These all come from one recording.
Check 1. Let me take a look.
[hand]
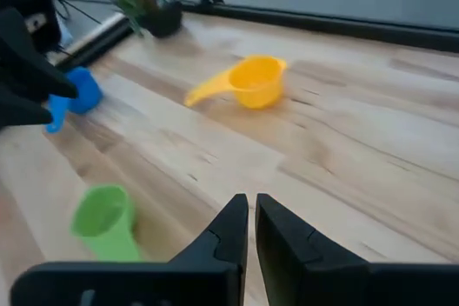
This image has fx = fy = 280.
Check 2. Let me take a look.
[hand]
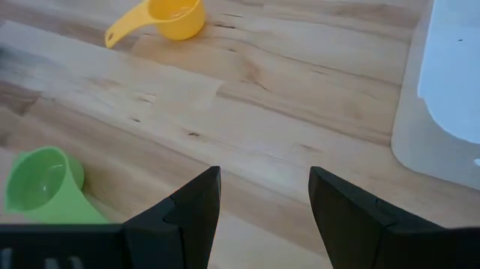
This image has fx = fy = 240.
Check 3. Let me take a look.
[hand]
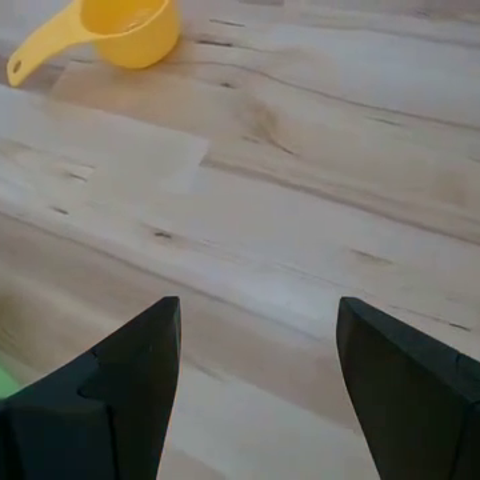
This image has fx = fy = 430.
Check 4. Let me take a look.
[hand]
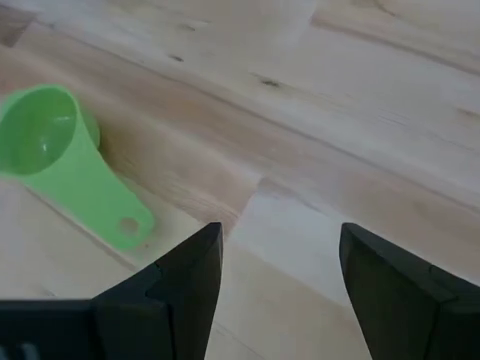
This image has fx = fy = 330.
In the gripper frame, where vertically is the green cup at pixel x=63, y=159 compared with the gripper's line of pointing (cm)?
0.1 up
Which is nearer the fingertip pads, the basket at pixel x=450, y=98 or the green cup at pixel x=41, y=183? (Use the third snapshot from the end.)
basket
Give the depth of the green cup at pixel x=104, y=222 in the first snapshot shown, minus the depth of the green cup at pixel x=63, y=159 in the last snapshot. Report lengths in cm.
13.7
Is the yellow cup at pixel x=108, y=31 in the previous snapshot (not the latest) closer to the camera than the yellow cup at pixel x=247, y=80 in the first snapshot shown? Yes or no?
yes
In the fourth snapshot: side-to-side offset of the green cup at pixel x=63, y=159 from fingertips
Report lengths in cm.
12.4 to the left
